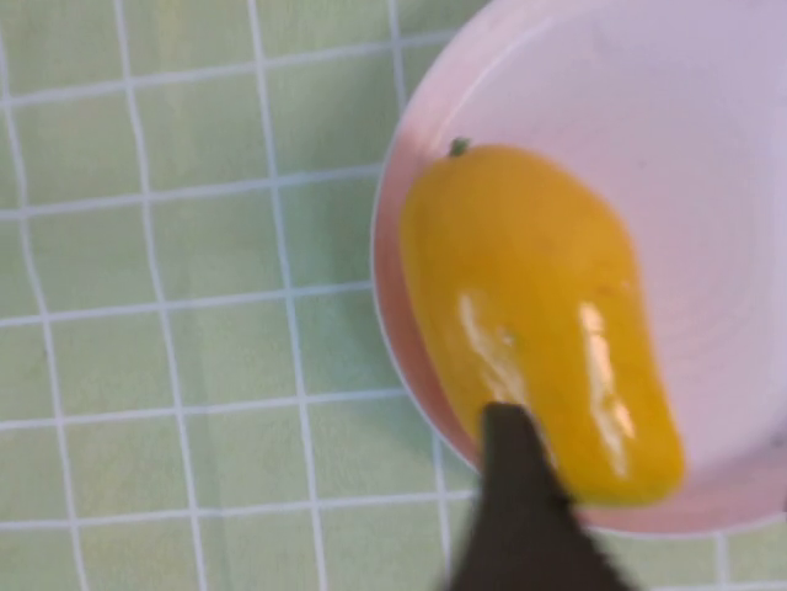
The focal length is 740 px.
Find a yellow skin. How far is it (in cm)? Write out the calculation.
Pixel: (523, 282)
Edges: (430, 355), (642, 302)
Apparent size = sqrt((642 - 430)**2 + (355 - 302)**2) = 219 px
True size ~ 6.5 cm
Distance from the camera = focal length * true size / apparent size = 740 * 6.5 / 219 = 22.0 cm
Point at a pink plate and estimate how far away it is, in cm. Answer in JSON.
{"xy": [659, 107], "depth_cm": 25.1}
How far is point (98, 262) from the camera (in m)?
0.294
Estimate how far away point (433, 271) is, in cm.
22.0
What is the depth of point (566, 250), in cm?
20.8
